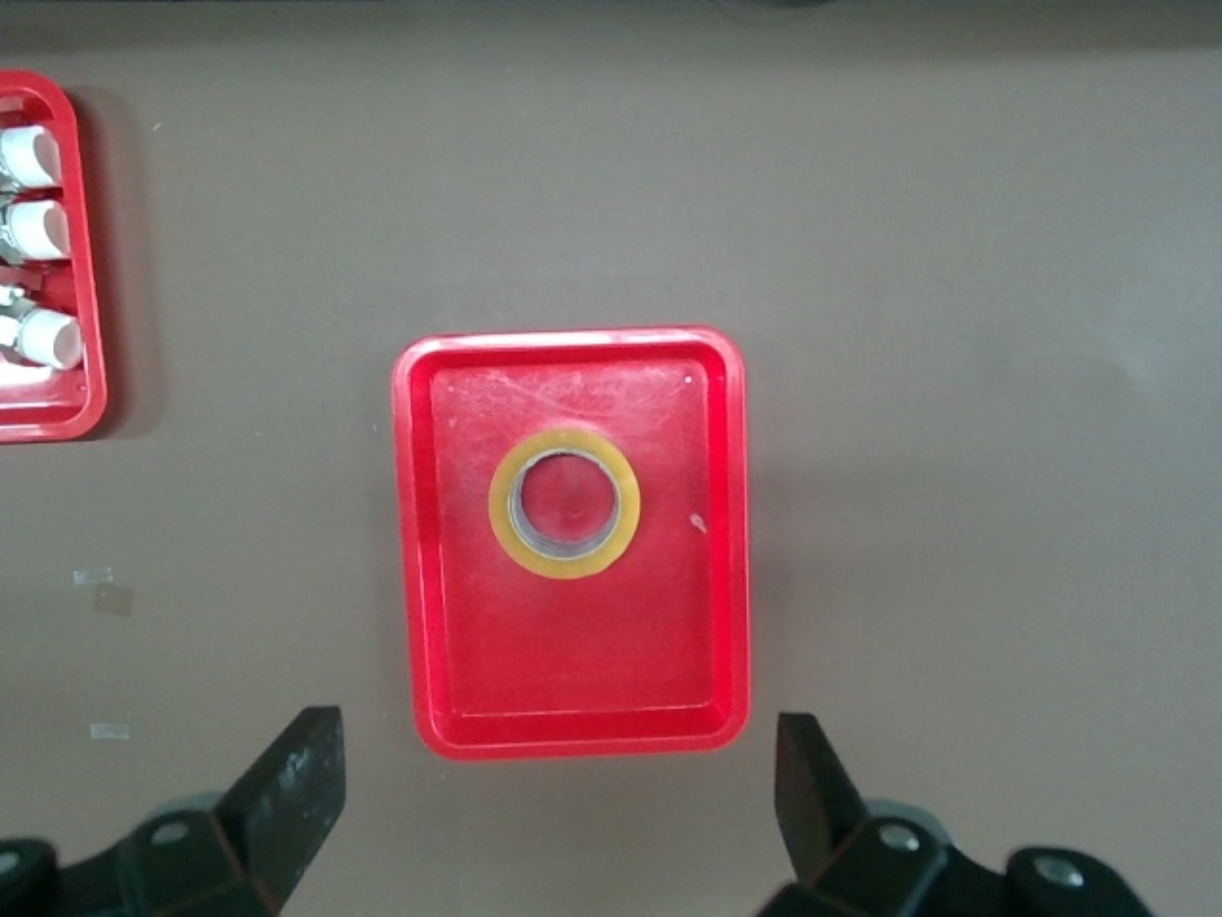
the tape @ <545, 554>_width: 0.109 m
